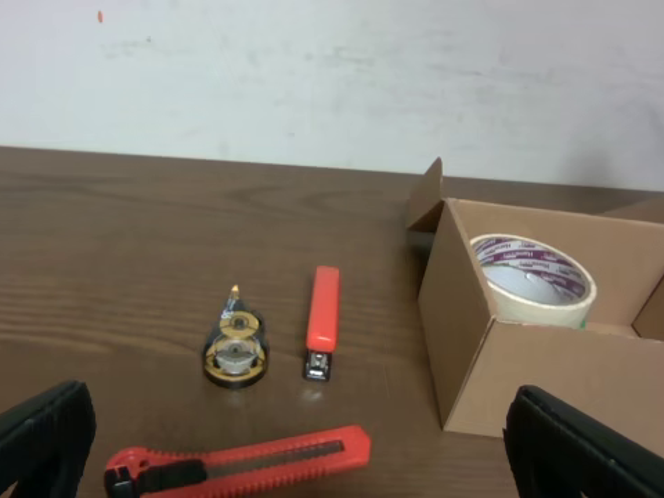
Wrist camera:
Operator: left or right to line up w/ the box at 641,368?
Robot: To reach the box at 641,368, the hand has to go right.
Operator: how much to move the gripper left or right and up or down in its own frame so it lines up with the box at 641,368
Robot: Aligning the claw with the box at 641,368 in the gripper's frame takes 182 millimetres right and 88 millimetres down.
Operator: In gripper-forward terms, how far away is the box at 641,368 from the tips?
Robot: Depth-wise, along the approach, the box at 641,368 lies in front of the fingers by 114 millimetres.
